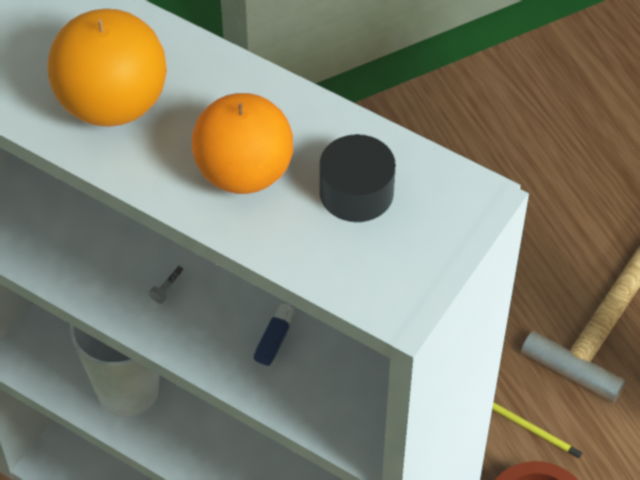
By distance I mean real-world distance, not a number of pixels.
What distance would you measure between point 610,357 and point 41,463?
0.606m

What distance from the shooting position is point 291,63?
3.040 m

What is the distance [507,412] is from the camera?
179.8cm

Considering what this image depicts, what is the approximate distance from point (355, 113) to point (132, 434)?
0.459 m

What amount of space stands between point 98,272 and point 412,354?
1.223ft

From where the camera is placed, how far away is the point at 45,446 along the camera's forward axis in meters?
1.764

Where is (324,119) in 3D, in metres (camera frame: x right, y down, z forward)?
(0.003, -0.084, 1.209)

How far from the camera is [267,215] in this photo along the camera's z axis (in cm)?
116.2

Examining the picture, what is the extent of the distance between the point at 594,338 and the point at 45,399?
0.602m

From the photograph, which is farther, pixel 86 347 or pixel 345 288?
pixel 86 347

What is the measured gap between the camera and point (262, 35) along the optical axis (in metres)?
2.941

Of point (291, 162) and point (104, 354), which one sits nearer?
point (291, 162)

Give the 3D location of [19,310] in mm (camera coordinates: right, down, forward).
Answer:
(-277, 65, 1598)

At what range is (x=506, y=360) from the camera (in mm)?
1842

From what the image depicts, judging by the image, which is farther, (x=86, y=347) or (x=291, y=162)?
(x=86, y=347)

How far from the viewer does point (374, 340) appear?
1113mm

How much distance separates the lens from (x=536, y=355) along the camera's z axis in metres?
1.824

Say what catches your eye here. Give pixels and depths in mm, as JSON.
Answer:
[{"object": "cap", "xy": [357, 178], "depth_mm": 1141}, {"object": "pen", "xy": [536, 430], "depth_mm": 1786}]
